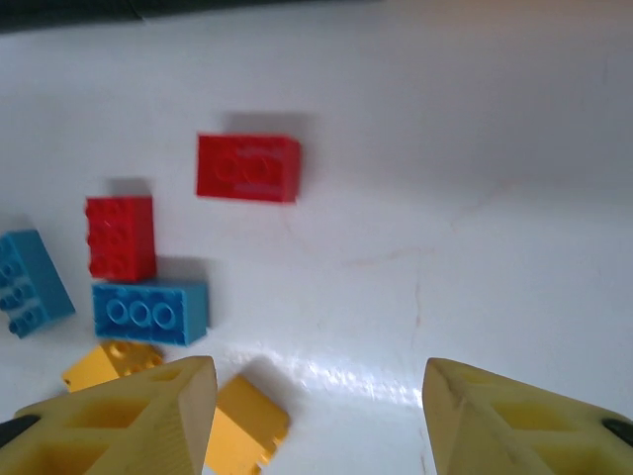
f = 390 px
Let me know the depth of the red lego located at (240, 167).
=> 189 mm.
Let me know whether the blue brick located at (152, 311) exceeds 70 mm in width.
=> Nope.
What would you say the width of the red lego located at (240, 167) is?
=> 30 mm.
